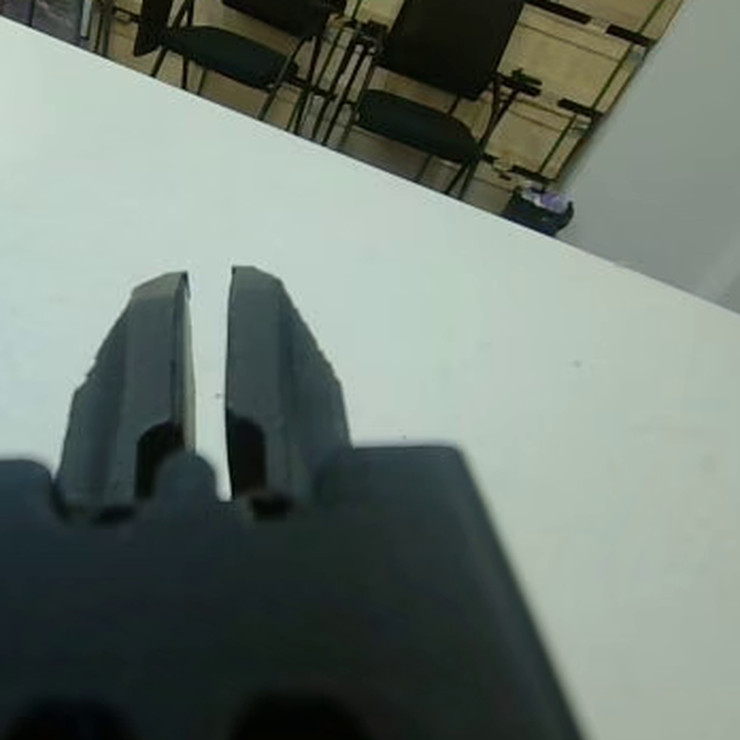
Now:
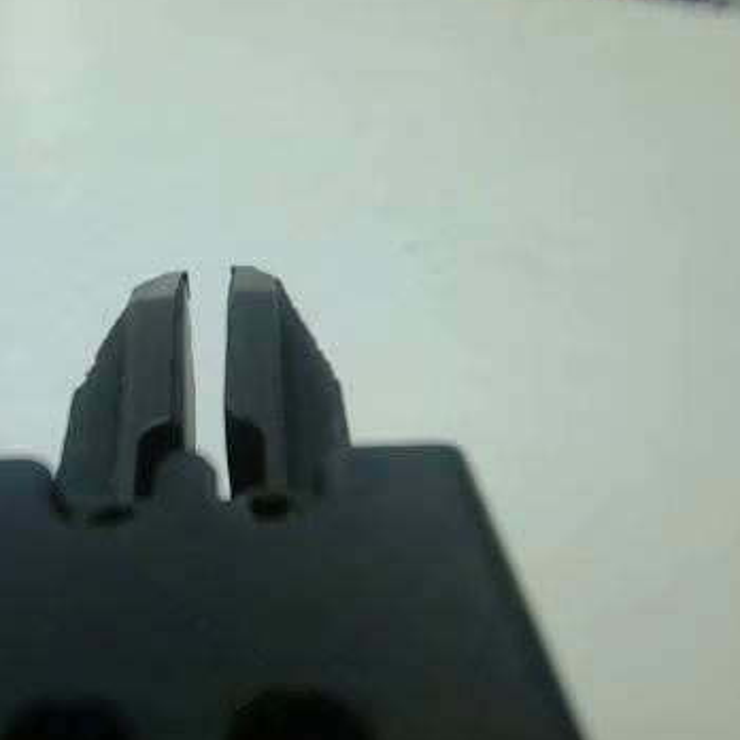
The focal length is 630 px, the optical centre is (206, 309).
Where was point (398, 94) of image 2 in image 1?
[252, 251]
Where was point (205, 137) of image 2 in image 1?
[72, 258]
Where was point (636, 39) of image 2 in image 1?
[459, 240]
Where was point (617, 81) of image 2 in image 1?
[432, 275]
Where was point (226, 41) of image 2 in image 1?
[119, 170]
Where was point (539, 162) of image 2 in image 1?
[347, 336]
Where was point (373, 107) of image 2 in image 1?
[227, 259]
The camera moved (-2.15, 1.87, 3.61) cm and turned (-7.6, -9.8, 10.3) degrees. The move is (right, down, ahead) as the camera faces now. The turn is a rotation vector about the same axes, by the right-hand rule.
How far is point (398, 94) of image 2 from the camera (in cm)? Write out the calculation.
Match in image 1: (252, 251)
Lens distortion: small
With the camera's turn undone = (252, 251) rotated by (7.6, 9.8, -10.3) degrees = (345, 145)
Shift in x = 345 - 398 = -53 px
Pixels from centre = 345 - 206 = 139 px
Depth = (focal length * move right - pixels from centre * move ahead) / shift = (630 * (-2.15) - 139 * 3.61) / (-53) = (-1354.5 - 501.79) / (-53) = -1856.29 / (-53) = 35.0 cm
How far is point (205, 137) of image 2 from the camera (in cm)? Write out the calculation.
Match in image 1: (72, 258)
Lens distortion: small
With the camera's turn undone = (72, 258) rotated by (7.6, 9.8, -10.3) degrees = (166, 190)
Shift in y = 190 - 137 = 53 px
Pixels from centre = 190 - 309 = -119 px
Depth = (focal length * move down - pixels from centre * move ahead) / shift = (630 * 1.87 - (-119) * 3.61) / 53 = (1178.1 - (-429.59)) / 53 = 1607.69 / 53 = 30.3 cm
